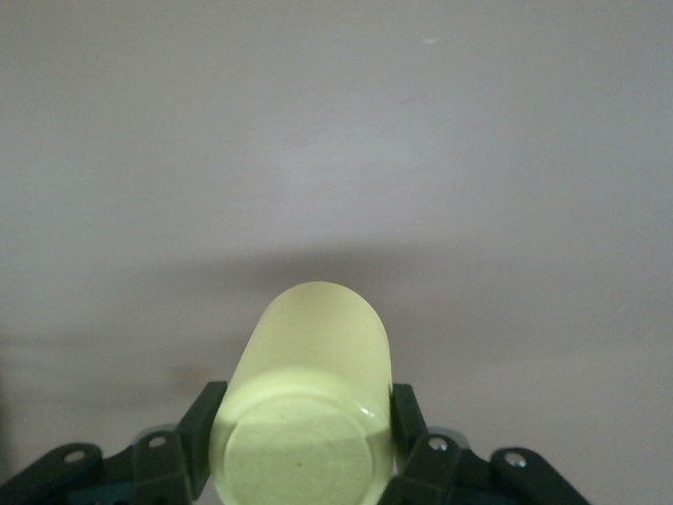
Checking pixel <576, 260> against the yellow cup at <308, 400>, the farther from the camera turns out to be pixel <576, 260>.
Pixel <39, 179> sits 0.31 meters from the camera.
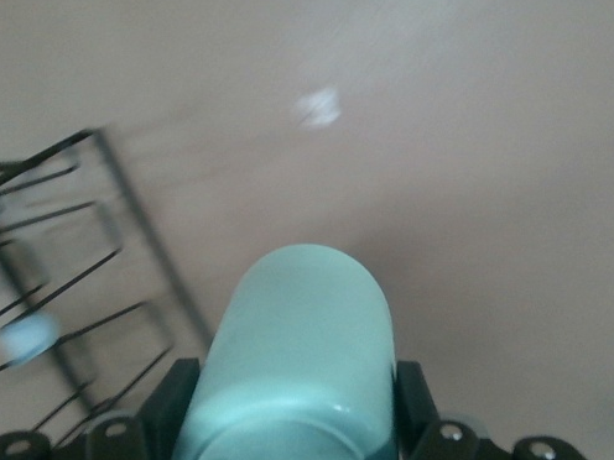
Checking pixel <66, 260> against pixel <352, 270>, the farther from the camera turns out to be pixel <66, 260>.
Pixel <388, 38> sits 0.34 meters from the camera.
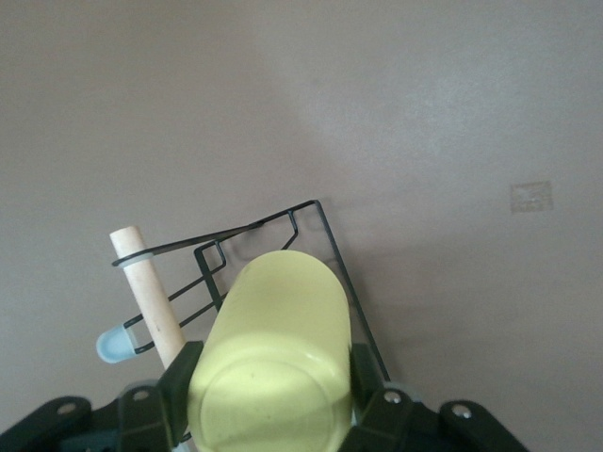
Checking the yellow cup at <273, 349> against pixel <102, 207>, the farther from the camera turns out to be pixel <102, 207>.
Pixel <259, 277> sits 0.17 meters from the camera.
